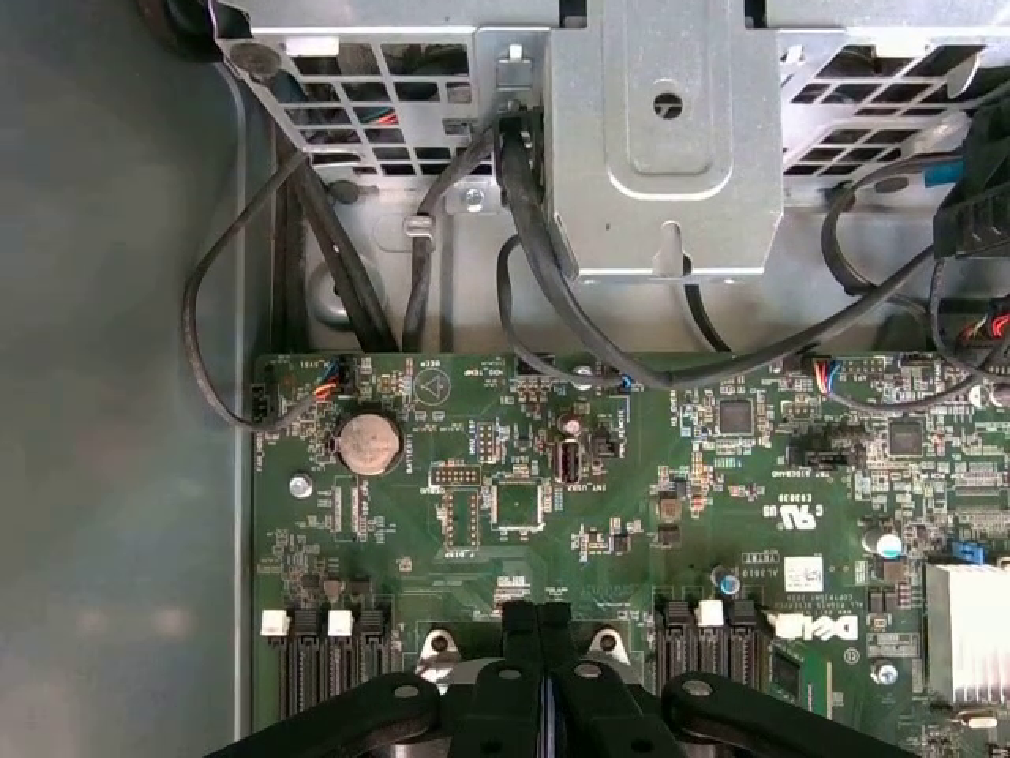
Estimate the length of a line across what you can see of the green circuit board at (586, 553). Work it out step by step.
True size: about 24.7 cm
Edge pixels: (254, 546), (994, 562)
Apparent size = sqrt((994 - 254)^2 + (562 - 546)^2) = 740 px
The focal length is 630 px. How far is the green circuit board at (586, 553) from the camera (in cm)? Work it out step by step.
Distance from the camera = focal length * true size / apparent size = 630 * 24.7 / 740 = 21.0 cm
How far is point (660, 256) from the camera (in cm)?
13.1
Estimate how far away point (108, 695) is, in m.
0.136
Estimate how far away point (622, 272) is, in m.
0.130
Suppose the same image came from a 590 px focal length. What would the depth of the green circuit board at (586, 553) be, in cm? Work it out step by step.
Distance from the camera = focal length * true size / apparent size = 590 * 24.7 / 740 = 19.7 cm
